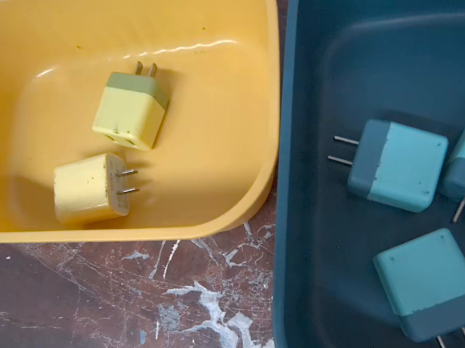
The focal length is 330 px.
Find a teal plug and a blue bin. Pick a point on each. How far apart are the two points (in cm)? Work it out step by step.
Teal plug: pixel (396, 164), depth ≈ 18.7 cm
Blue bin: pixel (458, 11), depth ≈ 21.5 cm
Difference in the image plane ≈ 11.1 cm
Depth difference = 21.5 − 18.7 = 2.8 cm
Straight-line distance = √(difference in the image plane² + depth difference²) = √(11.1² + 2.8²) = 11.4 cm
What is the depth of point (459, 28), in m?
0.217
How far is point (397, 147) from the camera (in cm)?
18.8
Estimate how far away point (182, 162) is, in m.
0.246
